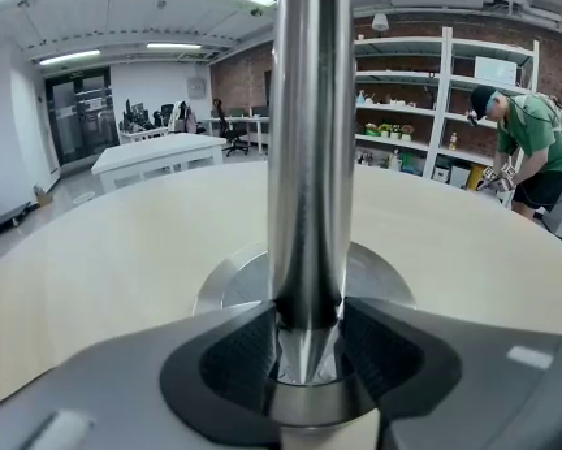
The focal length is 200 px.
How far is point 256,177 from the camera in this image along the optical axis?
0.454 metres

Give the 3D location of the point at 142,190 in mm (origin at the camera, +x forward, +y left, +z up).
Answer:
(413, 323, 73)

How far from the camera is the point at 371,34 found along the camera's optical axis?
2.041 metres

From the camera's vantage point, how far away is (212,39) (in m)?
3.692

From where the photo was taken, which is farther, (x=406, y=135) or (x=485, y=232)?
(x=406, y=135)

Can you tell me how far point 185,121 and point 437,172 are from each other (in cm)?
417.7

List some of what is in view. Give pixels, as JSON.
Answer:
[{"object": "upright post", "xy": [308, 139]}]

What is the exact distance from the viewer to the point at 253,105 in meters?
4.601

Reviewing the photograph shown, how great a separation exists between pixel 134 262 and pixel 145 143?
4.142ft

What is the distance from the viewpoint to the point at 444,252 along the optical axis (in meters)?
0.185

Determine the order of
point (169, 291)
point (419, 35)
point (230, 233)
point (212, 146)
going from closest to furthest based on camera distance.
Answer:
1. point (169, 291)
2. point (230, 233)
3. point (212, 146)
4. point (419, 35)

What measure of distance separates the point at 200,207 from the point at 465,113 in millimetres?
3215

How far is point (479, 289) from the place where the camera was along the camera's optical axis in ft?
0.436

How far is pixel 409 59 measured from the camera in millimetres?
1844

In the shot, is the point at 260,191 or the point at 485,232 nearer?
the point at 485,232

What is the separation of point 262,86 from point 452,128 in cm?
417.6

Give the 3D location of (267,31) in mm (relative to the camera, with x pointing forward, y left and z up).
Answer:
(3310, 480, 4372)

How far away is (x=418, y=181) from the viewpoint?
0.393m
